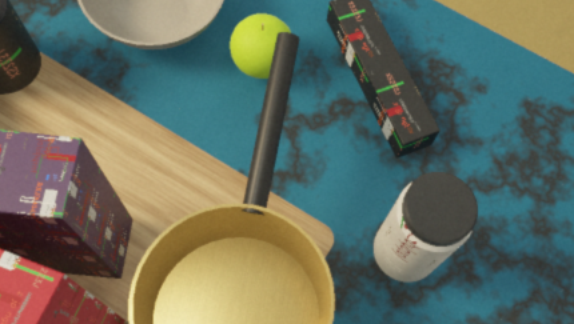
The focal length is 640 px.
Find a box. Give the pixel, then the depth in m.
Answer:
(382,74), 0.688 m

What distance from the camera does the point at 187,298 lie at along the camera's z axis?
62.5 cm

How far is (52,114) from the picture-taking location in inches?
27.52

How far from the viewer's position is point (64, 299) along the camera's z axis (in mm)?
413

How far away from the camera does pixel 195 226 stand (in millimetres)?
586

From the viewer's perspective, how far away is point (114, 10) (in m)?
0.740

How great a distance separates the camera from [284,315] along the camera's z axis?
62.2 centimetres

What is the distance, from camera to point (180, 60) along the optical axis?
73.0 centimetres

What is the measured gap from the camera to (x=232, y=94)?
71.7 centimetres
